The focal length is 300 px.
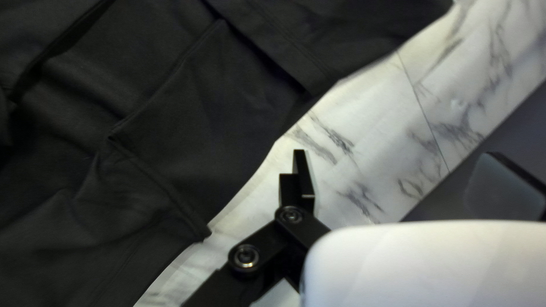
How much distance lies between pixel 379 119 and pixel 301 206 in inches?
9.89

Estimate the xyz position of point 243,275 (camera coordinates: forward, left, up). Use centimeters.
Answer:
(9.1, 0.6, -3.7)

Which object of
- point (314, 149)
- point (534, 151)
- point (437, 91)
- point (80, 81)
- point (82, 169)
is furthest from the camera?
point (534, 151)

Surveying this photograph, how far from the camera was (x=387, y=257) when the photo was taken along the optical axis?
7.1cm

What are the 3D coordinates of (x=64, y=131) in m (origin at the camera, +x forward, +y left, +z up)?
(0.207, 0.139, 0.017)

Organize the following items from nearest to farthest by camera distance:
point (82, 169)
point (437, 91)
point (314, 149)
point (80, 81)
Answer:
point (80, 81)
point (82, 169)
point (314, 149)
point (437, 91)

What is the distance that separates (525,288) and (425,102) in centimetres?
32.1

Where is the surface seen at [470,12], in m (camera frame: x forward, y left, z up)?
(0.317, -0.218, 0.151)

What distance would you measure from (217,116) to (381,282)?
201mm

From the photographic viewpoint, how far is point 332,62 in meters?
0.248

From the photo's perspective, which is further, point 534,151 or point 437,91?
point 534,151

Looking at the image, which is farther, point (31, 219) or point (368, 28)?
point (368, 28)

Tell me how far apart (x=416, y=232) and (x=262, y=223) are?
25.2 centimetres

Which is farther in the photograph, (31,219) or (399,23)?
(399,23)

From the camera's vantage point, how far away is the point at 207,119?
244 millimetres

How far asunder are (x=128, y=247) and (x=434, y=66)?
0.357 m

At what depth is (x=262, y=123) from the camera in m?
0.259

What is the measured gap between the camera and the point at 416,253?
0.234 feet

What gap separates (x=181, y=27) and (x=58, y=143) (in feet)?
0.393

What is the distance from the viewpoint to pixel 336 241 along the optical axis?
3.00 inches

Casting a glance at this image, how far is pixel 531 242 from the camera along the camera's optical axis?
7.3 cm

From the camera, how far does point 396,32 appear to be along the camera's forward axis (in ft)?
0.844

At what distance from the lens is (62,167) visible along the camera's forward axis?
217 millimetres
